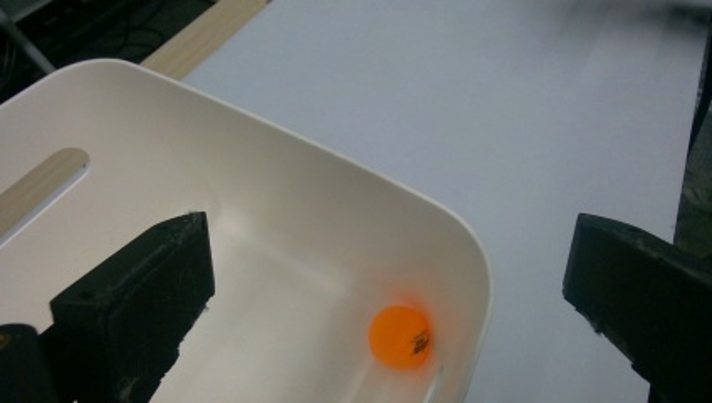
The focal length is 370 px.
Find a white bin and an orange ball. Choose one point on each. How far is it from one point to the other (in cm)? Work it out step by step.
White bin: at (336, 247), depth ≈ 25.8 cm
Orange ball: at (398, 331), depth ≈ 25.1 cm
Difference in the image plane ≈ 7.2 cm
Depth difference = 25.8 − 25.1 = 0.7 cm
Total distance = √(difference in the image plane² + depth difference²) = √(7.2² + 0.7²) = 7.2 cm
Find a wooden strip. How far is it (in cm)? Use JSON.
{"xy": [193, 44], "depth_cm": 49.4}
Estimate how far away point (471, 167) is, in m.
0.343
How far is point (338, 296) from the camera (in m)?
0.280
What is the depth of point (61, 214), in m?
0.239
